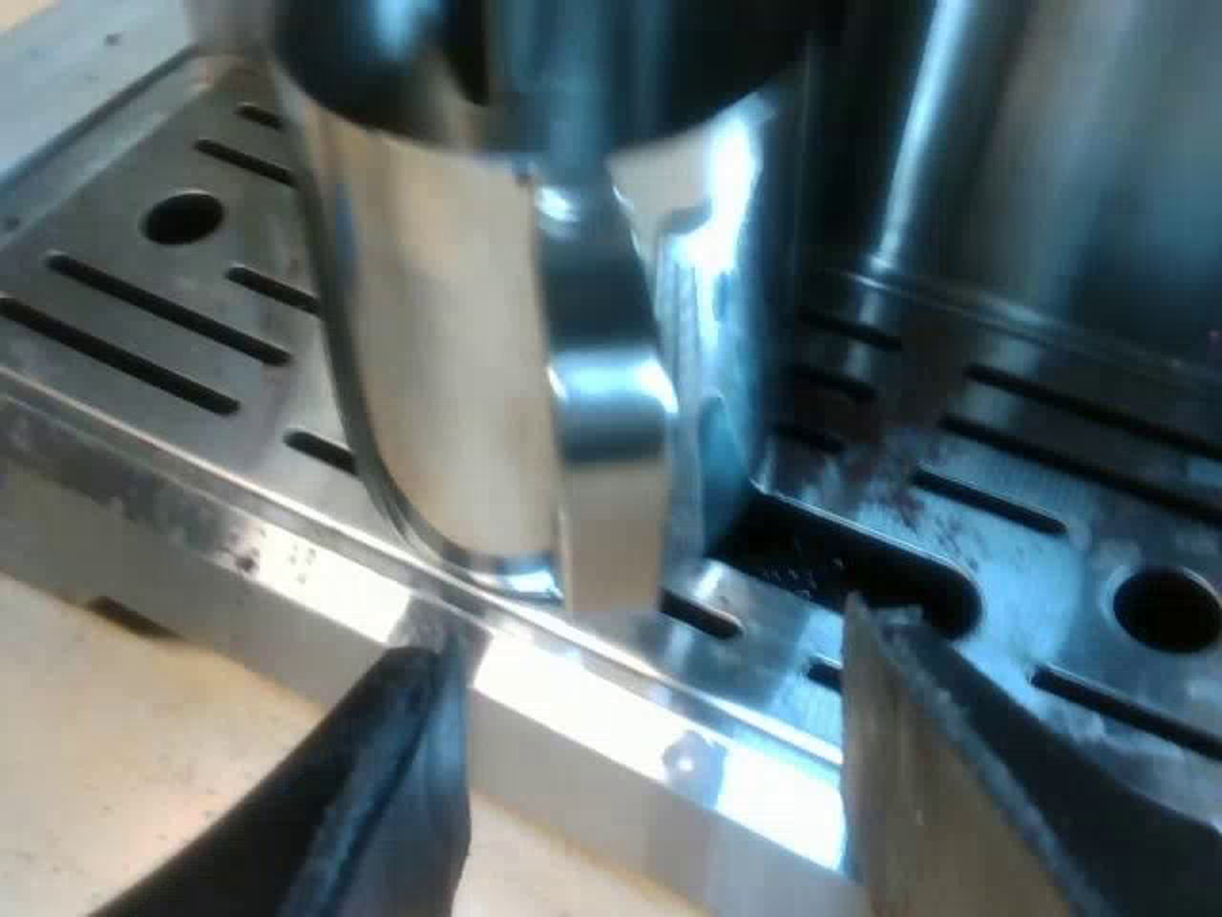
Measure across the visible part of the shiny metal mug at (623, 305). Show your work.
Actual size ≈ 7.3 cm
Endpoints: (325, 305), (785, 305)
Size in the image = 785 − 325 = 460 px
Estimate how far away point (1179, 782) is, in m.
0.180
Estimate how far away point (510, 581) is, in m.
0.204
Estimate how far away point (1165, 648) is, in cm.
20.0
